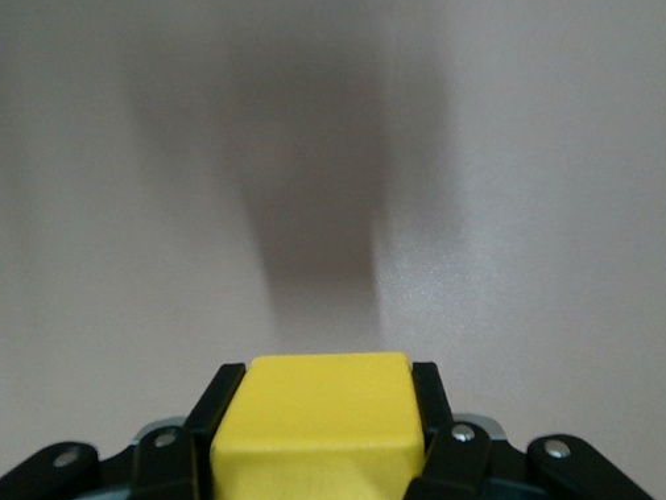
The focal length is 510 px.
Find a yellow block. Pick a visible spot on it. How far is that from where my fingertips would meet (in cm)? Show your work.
Where the fingertips would meet: pixel (328, 387), depth ≈ 16.4 cm
Yellow block: pixel (319, 436), depth ≈ 10.9 cm
Forward = object depth − fingertip depth = 10.9 − 16.4 = -5.5 cm
Right of the fingertips ≈ 0.2 cm
Down from the fingertips ≈ -1.0 cm
Straight-line distance = √(forward² + right² + down²) = √((-5.5)² + 0.2² + (-1.0)²) = 5.6 cm
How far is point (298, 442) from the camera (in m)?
0.11
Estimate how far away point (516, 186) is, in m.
0.23
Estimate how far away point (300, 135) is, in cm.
23.3
